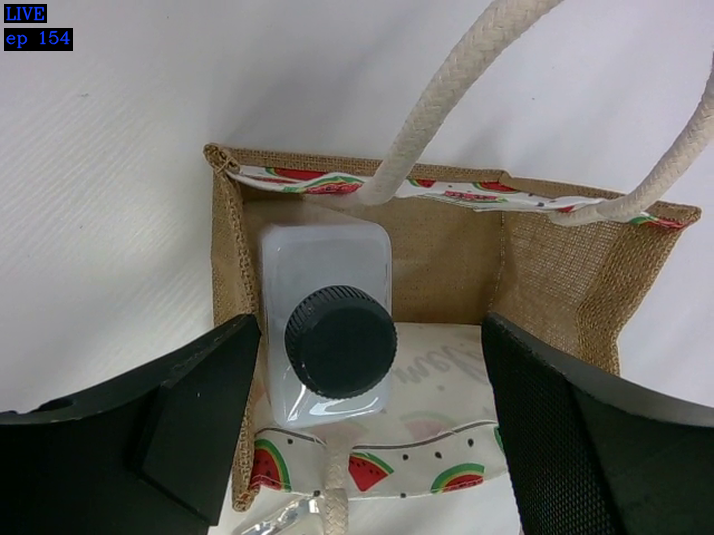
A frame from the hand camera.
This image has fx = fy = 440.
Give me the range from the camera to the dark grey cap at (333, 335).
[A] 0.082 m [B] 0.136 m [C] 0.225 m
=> B
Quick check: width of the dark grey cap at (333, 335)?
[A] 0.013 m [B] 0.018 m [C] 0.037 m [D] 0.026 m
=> C
